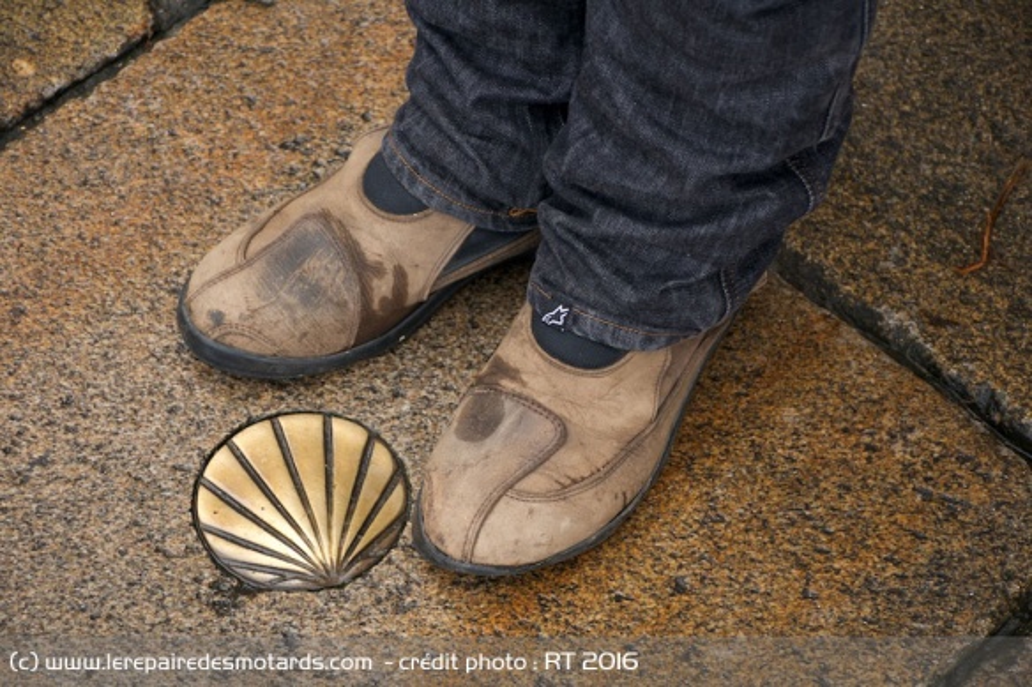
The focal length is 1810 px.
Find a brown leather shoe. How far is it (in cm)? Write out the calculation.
Pixel: (331, 278)
Edge pixels: (182, 327), (536, 232)
Apparent span = sqrt((536 - 182)**2 + (327 - 232)**2) = 367 px
True span ~ 22.0 cm
Distance from the camera = focal length * true span / apparent span = 1810 * 22.0 / 367 = 108.5 cm
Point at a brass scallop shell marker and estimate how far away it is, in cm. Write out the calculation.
Pixel: (301, 502)
Edge pixels: (193, 514), (407, 488)
Apparent span = sqrt((407 - 193)**2 + (514 - 488)**2) = 216 px
True span ~ 12.6 cm
Distance from the camera = focal length * true span / apparent span = 1810 * 12.6 / 216 = 105.6 cm
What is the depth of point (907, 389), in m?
1.110
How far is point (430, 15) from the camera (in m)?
1.001
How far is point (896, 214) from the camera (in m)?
1.191
